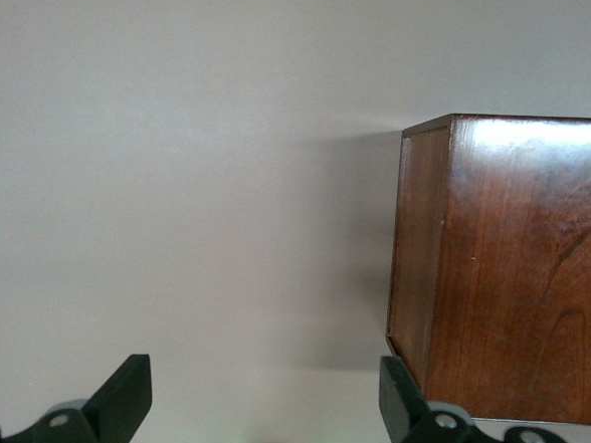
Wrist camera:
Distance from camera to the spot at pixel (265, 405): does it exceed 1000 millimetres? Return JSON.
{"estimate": false}
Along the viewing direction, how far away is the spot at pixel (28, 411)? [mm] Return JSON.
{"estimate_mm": 697}
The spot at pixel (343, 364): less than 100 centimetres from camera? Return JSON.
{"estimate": true}
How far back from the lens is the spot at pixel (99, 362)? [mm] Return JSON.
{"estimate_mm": 680}
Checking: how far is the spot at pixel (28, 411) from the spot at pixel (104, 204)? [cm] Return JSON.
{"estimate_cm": 42.0}
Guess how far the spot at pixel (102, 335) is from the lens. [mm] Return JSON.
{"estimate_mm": 672}
